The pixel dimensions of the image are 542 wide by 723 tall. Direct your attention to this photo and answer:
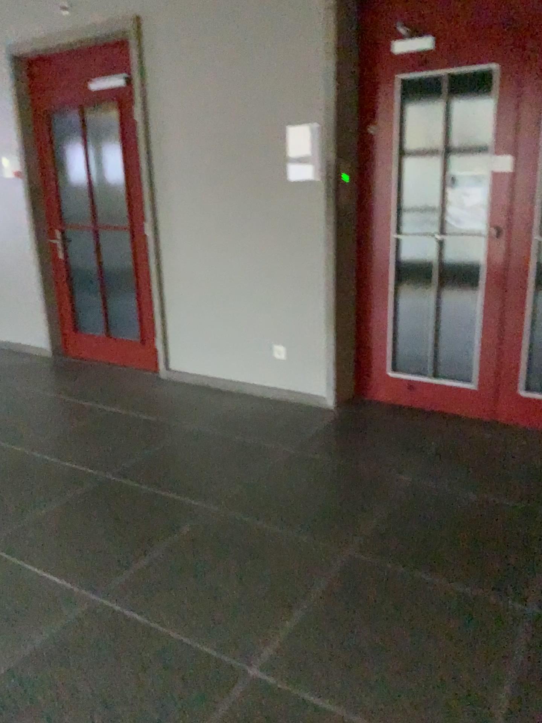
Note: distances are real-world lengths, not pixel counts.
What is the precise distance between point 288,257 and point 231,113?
0.95 metres

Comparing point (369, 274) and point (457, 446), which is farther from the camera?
point (369, 274)

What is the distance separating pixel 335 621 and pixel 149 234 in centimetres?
308

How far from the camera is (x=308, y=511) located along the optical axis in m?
2.67

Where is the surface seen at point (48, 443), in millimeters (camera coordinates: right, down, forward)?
(-1276, 517, 3451)

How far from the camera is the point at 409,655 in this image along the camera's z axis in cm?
184

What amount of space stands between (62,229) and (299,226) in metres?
2.31

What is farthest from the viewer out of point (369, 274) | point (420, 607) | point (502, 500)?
point (369, 274)

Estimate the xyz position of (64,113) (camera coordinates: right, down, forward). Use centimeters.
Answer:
(-156, -184, 458)

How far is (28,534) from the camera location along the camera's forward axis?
2562 millimetres

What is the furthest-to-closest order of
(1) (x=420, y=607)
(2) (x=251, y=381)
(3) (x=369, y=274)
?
(2) (x=251, y=381) > (3) (x=369, y=274) > (1) (x=420, y=607)

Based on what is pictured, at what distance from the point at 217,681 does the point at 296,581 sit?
51 cm

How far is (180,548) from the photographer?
7.98 ft

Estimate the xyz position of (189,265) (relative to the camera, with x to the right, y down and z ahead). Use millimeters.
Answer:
(-565, -617, 4203)

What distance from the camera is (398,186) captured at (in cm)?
353

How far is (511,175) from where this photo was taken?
3162 mm

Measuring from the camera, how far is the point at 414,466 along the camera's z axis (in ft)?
10.0

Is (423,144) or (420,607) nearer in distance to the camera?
(420,607)

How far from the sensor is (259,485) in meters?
2.91

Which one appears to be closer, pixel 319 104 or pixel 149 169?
pixel 319 104

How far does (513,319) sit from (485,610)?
5.92ft

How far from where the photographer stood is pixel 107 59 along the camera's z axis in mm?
4188

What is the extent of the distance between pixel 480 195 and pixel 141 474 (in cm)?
236
